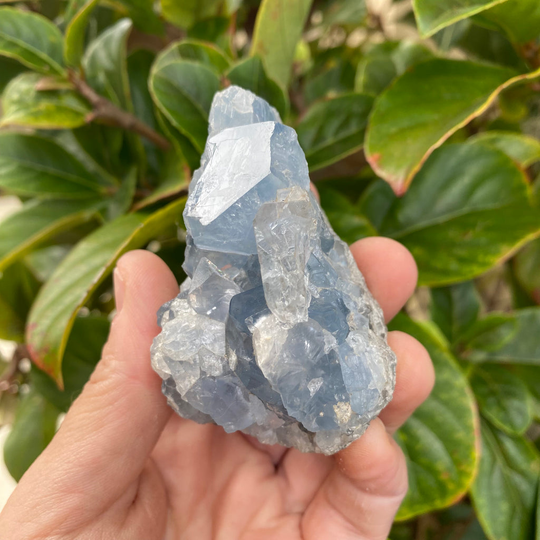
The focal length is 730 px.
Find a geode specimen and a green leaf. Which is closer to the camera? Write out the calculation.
Geode specimen: pixel (268, 297), depth ≈ 20.6 cm
Green leaf: pixel (437, 432), depth ≈ 27.3 cm
Compare the depths: 20.6 < 27.3
Answer: geode specimen
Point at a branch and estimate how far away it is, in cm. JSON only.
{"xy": [115, 113], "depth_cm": 29.3}
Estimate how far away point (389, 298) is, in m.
0.262
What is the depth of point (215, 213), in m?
0.209
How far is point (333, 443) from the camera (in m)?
0.222
